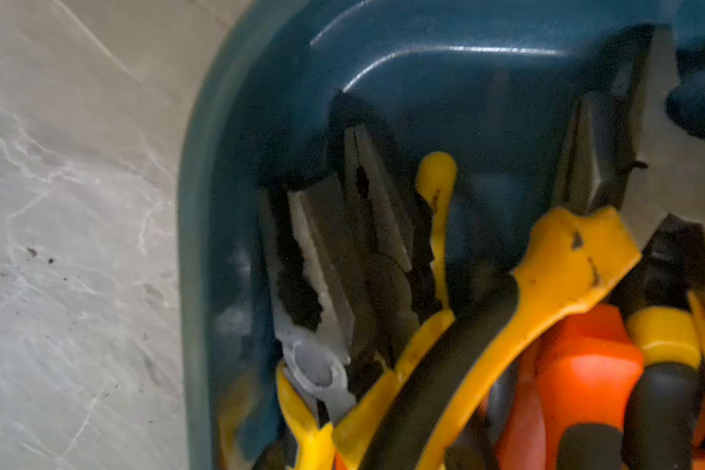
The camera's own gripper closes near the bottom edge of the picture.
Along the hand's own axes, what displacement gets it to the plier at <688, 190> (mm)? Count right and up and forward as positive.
(+78, +46, +34)
